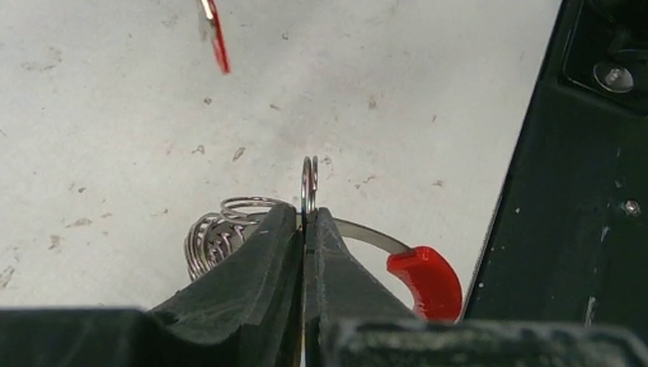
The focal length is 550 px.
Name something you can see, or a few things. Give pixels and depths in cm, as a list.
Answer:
- red sleeve [426,278]: 17.4 cm
- coil [216,231]: 30.8 cm

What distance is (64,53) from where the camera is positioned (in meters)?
0.359

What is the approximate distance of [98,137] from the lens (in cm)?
33.2

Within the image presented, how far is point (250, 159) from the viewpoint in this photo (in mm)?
338

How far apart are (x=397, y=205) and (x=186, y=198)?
12.5 centimetres

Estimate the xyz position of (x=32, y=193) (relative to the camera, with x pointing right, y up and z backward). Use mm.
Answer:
(-165, -6, -310)

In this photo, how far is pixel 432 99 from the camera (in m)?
0.378

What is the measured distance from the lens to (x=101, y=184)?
0.318 meters

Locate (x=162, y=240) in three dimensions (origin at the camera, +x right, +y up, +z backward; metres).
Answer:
(-0.090, -0.031, -0.306)

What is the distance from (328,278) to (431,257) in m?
0.085

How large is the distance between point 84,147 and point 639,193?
1.157 ft

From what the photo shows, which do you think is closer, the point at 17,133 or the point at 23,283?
the point at 23,283

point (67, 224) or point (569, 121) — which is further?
point (569, 121)

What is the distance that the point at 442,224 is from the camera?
33.3 centimetres

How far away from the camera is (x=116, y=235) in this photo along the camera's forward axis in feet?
0.999

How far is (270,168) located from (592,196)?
0.208 metres

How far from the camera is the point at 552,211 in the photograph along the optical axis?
0.345 metres
